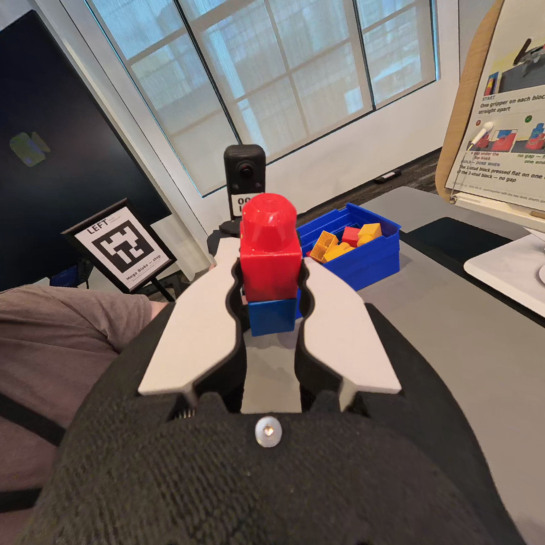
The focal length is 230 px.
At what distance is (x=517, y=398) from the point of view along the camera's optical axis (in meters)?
0.24

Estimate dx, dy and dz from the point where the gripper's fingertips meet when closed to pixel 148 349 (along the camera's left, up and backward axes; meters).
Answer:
(0.038, -0.031, 0.072)

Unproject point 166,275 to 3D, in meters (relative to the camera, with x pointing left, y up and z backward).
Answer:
(1.466, -0.045, -3.162)

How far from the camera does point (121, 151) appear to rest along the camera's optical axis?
1.24 meters

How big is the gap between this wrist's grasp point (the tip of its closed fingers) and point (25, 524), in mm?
362

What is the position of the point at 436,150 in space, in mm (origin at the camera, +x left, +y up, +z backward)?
(-2072, 1544, -2895)

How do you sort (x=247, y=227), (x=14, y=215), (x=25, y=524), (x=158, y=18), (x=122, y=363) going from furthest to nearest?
(x=158, y=18), (x=14, y=215), (x=25, y=524), (x=247, y=227), (x=122, y=363)

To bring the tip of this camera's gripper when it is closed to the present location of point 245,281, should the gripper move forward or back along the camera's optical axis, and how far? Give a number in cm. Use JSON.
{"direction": "back", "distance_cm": 1.8}

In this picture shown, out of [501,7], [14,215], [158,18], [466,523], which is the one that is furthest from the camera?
[158,18]

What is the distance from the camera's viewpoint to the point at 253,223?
107mm

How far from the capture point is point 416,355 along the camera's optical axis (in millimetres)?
72

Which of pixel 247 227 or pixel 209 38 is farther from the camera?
pixel 209 38

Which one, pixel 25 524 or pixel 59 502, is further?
pixel 25 524

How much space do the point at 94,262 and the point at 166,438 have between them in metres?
1.01

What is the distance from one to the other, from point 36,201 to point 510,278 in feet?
6.51

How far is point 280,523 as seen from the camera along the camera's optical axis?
3.9 centimetres

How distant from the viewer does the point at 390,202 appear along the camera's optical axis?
70.6cm

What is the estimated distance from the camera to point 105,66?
84.72 inches

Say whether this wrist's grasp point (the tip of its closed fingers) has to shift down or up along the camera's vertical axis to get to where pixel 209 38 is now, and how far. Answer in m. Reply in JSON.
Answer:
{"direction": "up", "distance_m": 2.244}

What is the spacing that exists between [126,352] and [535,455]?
0.34 m

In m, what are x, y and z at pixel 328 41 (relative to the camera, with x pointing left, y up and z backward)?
(-0.566, 2.330, -2.310)

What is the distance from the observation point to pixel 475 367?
0.916 ft

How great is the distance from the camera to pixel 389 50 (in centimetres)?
238.6

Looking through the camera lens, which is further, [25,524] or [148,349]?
[25,524]

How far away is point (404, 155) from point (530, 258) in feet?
10.12

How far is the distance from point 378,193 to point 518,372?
2.75m

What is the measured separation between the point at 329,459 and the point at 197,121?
3.08m
